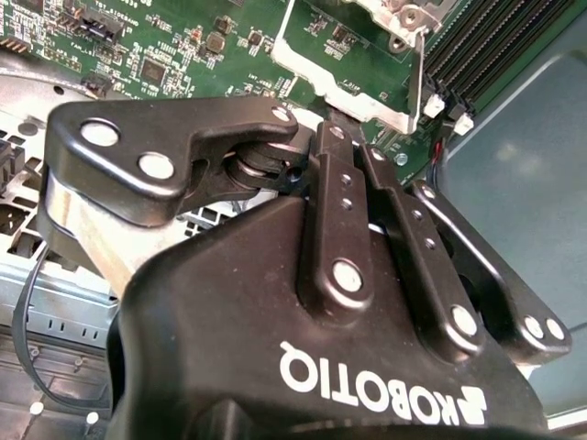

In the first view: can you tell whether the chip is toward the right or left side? left
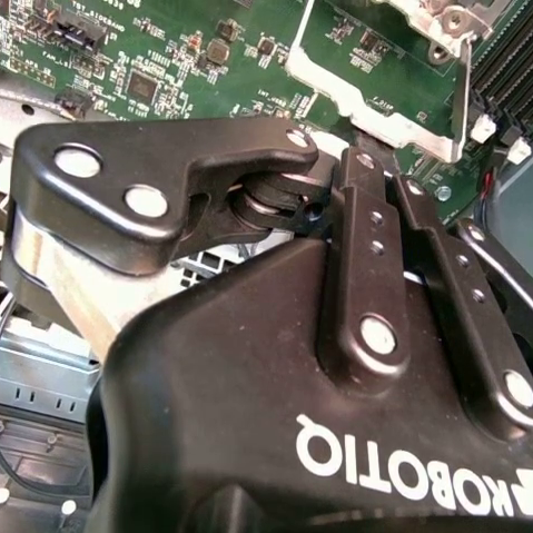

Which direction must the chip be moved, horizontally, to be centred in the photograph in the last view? right
